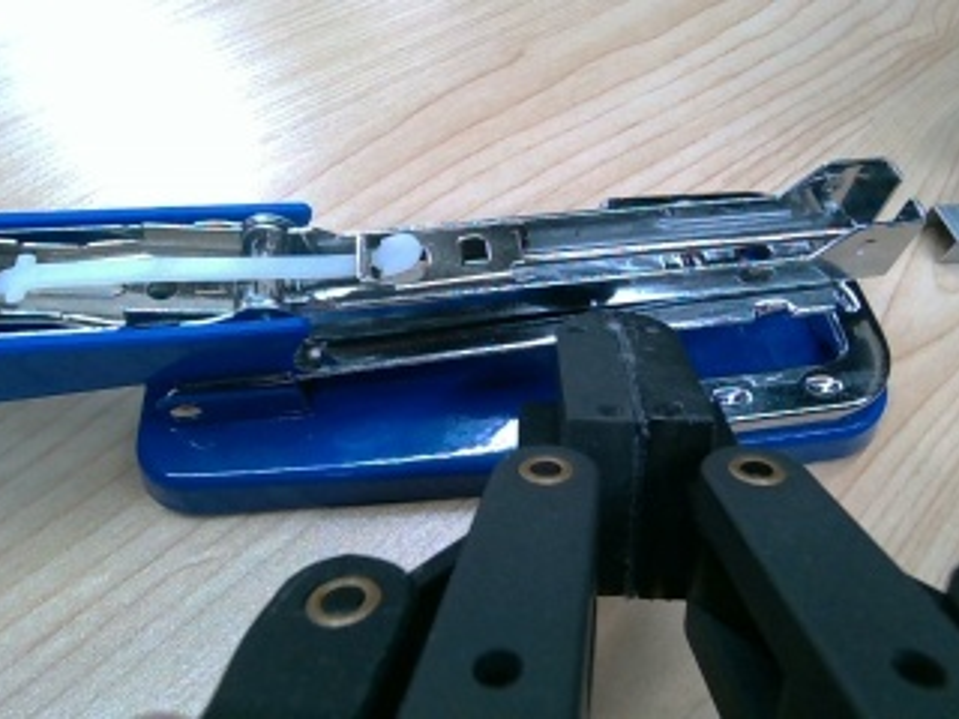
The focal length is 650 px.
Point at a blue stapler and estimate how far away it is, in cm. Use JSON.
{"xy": [337, 352], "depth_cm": 10.2}
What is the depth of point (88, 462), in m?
0.109
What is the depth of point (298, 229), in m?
0.101
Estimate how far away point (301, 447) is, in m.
0.103
